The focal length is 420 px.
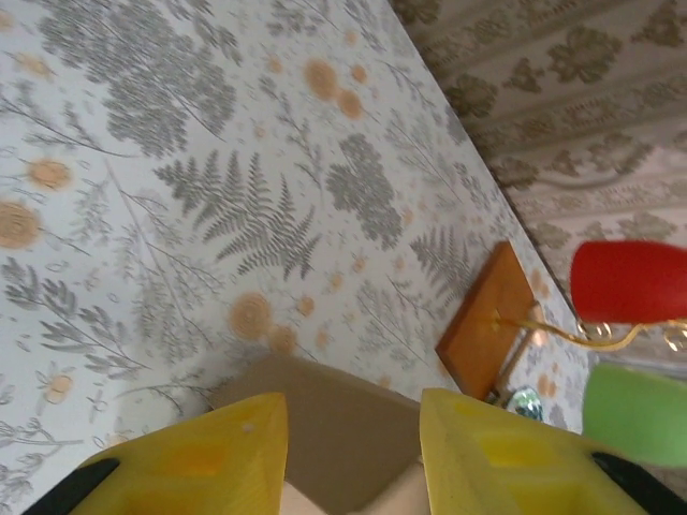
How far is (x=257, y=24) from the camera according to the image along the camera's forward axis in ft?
1.198

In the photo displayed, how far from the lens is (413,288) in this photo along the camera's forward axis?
1.629ft

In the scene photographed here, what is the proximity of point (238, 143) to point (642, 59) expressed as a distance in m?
0.412

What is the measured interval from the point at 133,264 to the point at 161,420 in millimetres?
117

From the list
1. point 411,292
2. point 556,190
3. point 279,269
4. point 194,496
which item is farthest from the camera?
point 556,190

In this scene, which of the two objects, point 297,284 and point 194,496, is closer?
point 194,496

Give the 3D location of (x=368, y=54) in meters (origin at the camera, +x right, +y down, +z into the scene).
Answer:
(0.024, -0.223, 0.455)

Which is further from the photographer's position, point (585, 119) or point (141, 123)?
point (585, 119)

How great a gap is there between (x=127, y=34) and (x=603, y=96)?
48.0cm

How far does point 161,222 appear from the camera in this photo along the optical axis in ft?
1.016

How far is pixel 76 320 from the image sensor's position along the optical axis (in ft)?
0.895

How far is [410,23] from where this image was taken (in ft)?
1.655

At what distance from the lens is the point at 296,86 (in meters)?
0.392

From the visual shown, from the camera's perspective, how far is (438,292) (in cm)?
52.6

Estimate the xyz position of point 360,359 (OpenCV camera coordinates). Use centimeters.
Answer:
(1.4, 10.6, 43.8)

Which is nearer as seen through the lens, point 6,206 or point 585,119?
point 6,206

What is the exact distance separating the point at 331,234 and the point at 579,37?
0.332 m

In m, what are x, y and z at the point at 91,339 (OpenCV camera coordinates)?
(-0.172, 0.055, 0.278)

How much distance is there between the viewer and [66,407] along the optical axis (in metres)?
0.268

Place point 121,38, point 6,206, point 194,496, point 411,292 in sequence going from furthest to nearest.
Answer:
point 411,292 → point 121,38 → point 6,206 → point 194,496

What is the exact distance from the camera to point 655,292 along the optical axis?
13.63 inches

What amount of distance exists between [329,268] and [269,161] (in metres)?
0.116
